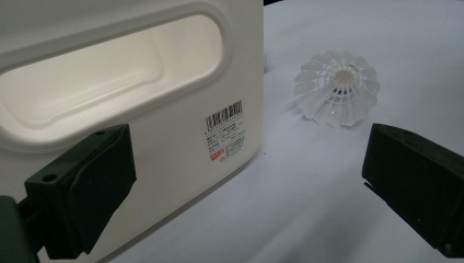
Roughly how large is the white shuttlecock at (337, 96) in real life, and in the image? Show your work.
Real span ~ 6.1 cm
Edges: (337, 53), (337, 126)
Span in the image = 126 - 53 = 73 px
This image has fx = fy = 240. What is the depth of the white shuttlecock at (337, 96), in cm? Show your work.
Distance from the camera = focal length * real span / span in the image = 240 * 6.1 / 73 = 20.1 cm
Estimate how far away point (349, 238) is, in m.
0.131
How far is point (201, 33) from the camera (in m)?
0.201
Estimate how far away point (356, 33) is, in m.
0.368
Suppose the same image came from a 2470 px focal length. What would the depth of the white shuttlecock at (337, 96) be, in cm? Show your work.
Distance from the camera = focal length * real span / span in the image = 2470 * 6.1 / 73 = 206.4 cm
